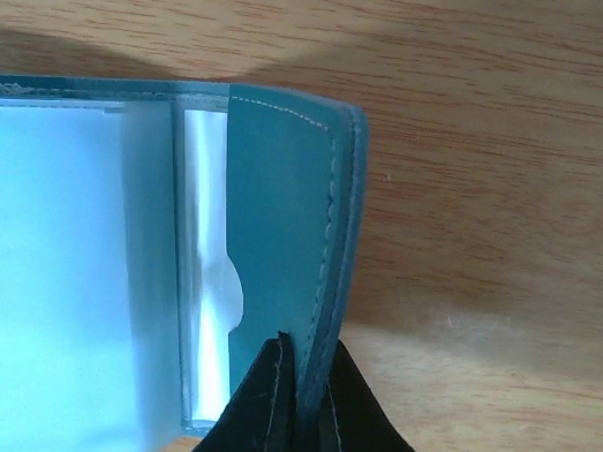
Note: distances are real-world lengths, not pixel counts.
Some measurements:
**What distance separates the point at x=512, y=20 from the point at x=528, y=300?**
The distance from the point at x=512, y=20 to the point at x=528, y=300 is 63 mm.

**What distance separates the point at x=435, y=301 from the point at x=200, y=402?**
The distance from the point at x=435, y=301 to the point at x=200, y=402 is 69 mm.

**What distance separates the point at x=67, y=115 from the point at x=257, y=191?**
The distance from the point at x=67, y=115 to the point at x=257, y=191 is 43 mm.

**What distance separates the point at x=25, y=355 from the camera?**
The distance from the camera to the point at x=25, y=355 comes out to 110 mm.

